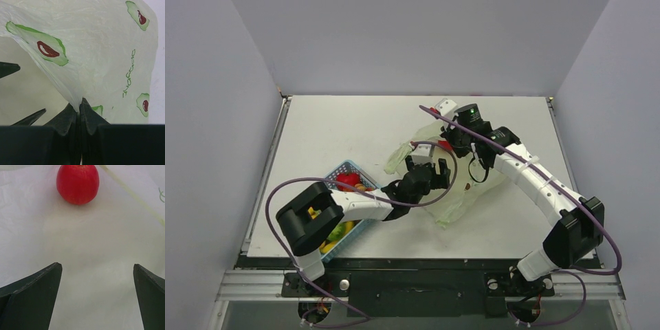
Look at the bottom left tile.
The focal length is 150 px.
quick check: the red apple at x=77, y=184 left or right of the tool tip
1. left 2. right
Answer: 1
Depth reading at the red apple at x=77, y=184?
1. 613 mm 2. 244 mm 3. 387 mm 4. 154 mm
Answer: 2
